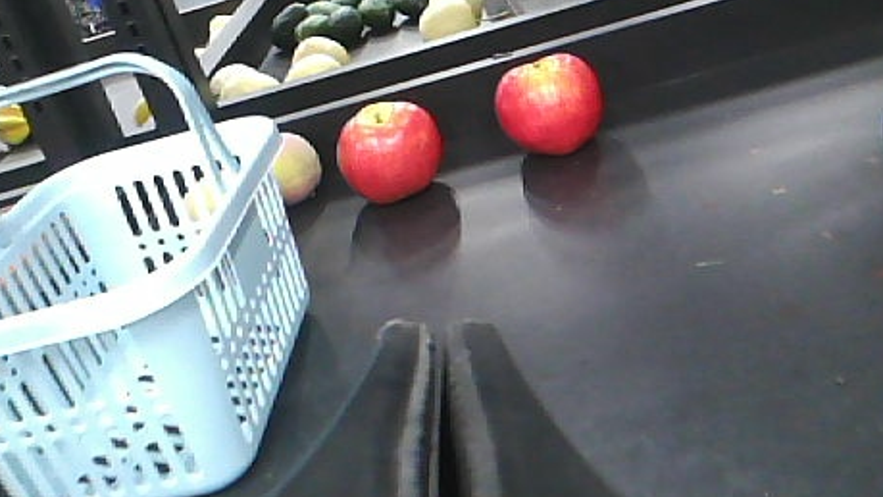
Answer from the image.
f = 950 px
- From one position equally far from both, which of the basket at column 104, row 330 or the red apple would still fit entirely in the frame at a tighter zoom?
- The red apple.
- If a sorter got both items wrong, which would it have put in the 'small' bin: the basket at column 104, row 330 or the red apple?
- The basket.
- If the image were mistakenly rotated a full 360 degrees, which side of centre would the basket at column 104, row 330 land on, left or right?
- Left.
